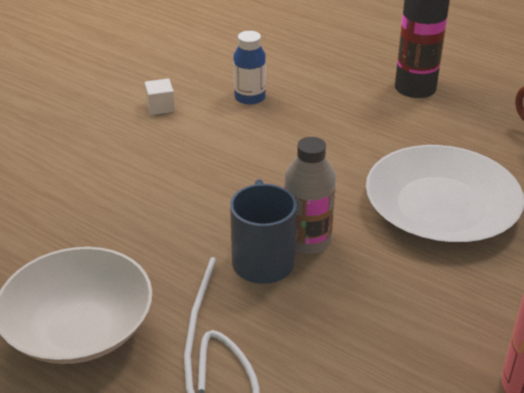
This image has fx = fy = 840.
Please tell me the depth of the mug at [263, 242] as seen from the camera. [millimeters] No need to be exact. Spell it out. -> eight hundred sixty-four millimetres
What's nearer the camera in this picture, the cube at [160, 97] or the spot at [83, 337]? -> the spot at [83, 337]
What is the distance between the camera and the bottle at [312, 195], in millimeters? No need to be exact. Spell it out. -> eight hundred eighty-five millimetres
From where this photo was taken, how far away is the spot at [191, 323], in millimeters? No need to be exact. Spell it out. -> eight hundred forty-seven millimetres
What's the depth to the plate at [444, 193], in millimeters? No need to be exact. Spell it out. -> one thousand fifteen millimetres
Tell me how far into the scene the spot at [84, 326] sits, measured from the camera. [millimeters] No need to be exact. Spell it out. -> eight hundred forty-eight millimetres
